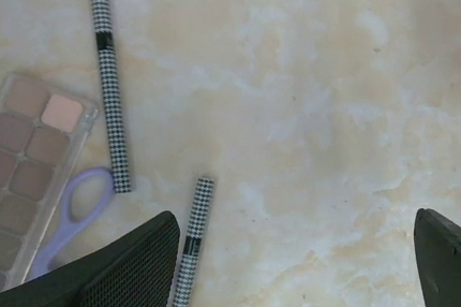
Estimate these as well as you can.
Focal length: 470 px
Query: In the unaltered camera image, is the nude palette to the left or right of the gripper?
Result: Left.
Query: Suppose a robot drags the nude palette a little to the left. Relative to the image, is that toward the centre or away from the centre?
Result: Away from the centre.
